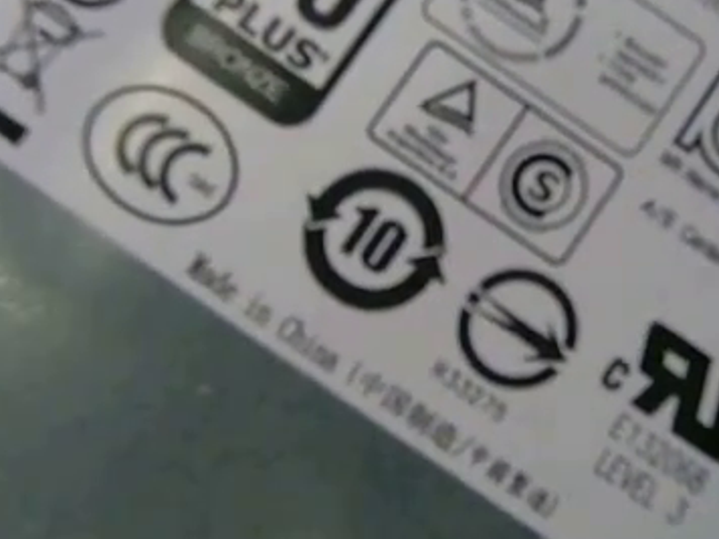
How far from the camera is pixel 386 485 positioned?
3.9 centimetres

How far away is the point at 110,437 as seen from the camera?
41 mm

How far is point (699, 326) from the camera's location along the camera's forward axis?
0.04 m

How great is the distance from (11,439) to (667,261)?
3.3 centimetres

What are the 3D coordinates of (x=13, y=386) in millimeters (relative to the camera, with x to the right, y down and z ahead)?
(-17, 6, 41)

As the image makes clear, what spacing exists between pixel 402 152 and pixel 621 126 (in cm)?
1.1

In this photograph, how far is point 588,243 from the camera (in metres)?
0.04

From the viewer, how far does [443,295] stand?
0.129 ft

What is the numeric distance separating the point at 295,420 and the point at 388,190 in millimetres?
12

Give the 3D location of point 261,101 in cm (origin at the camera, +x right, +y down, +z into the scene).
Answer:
(-0.5, -0.8, 4.0)

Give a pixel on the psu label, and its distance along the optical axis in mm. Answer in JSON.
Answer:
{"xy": [421, 152], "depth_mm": 39}

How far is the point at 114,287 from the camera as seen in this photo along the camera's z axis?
0.04m

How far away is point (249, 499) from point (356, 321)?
10 millimetres

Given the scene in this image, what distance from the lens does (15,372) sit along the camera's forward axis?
1.62 inches

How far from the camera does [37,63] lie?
0.134 ft
